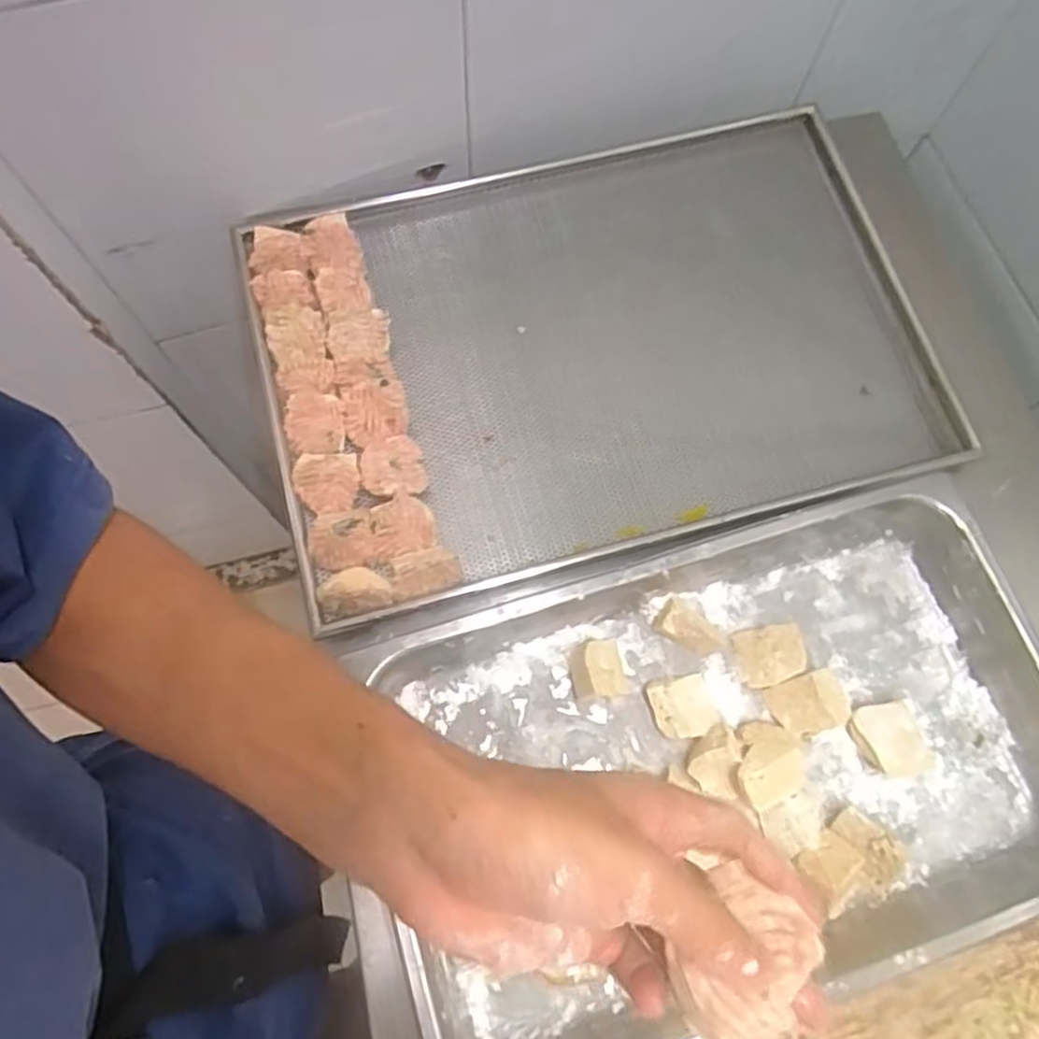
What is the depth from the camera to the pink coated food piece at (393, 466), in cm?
63.7
